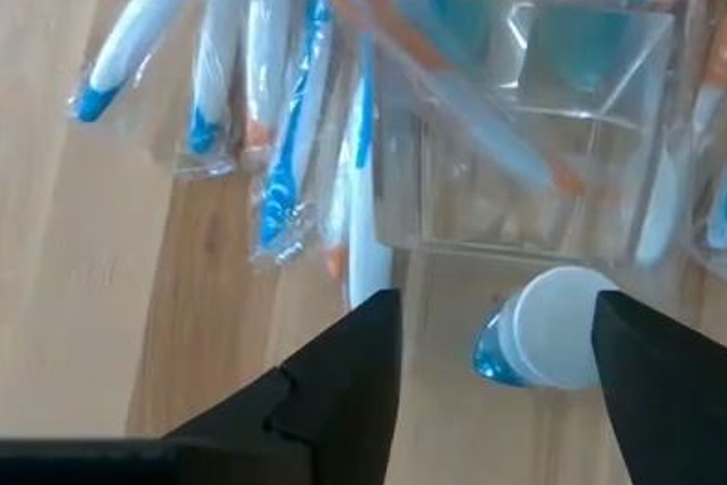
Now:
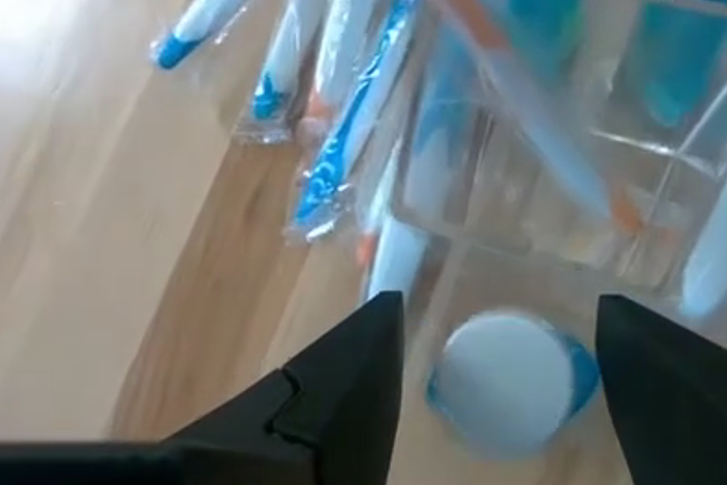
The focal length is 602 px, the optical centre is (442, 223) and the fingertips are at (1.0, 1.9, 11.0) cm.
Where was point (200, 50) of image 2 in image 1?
[121, 97]
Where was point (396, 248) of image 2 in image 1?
[367, 253]
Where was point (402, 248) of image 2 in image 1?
[373, 253]
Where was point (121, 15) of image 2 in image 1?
[16, 70]
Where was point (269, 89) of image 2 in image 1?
[202, 124]
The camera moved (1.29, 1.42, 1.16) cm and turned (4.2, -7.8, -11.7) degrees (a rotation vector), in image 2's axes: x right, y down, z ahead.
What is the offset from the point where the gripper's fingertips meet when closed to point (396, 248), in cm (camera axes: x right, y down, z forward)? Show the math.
Same point in image 1: (367, 253)
Lens distortion: small
Without the rotation = (367, 253) rotated by (-4.2, 7.8, 11.7) degrees = (440, 289)
Disparity in x = 440 - 396 = 44 px
Pixels from centre = 440 - 442 = -2 px
Depth = (focal length · move right - pixels from centre · move ahead) / disparity = (602 · 1.29 - (-2) · 1.16) / 44 = (776.58 - (-2.32)) / 44 = 778.9 / 44 = 17.7 cm
Right of the camera = (x - centre x) · depth / focal length = (396 - 442) · 17.7 / 602 = -1.4 cm
Down from the camera = (y - centre y) · depth / focal length = (248 - 223) · 17.7 / 602 = 0.7 cm
From the fingertips = (right, down, depth) - fingertips = (-1.4, 0.7, 17.7) - (1.0, 1.9, 11.0) = (-2.4, -1.2, 6.7) cm
Would the fingertips close on that exact spot? no
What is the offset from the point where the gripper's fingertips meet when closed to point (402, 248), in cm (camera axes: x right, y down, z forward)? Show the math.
Same point in image 1: (373, 253)
Lens distortion: small
Without the rotation = (373, 253) rotated by (-4.2, 7.8, 11.7) degrees = (445, 291)
Disparity in x = 445 - 402 = 43 px
Pixels from centre = 445 - 442 = 3 px
Depth = (focal length · move right - pixels from centre · move ahead) / disparity = (602 · 1.29 - 3 · 1.16) / 43 = (776.58 - 3.48) / 43 = 773.1 / 43 = 18.0 cm
Right of the camera = (x - centre x) · depth / focal length = (402 - 442) · 18.0 / 602 = -1.2 cm
Down from the camera = (y - centre y) · depth / focal length = (248 - 223) · 18.0 / 602 = 0.7 cm
From the fingertips = (right, down, depth) - fingertips = (-1.2, 0.7, 18.0) - (1.0, 1.9, 11.0) = (-2.2, -1.2, 7.0) cm
Would the fingertips close on that exact spot? no
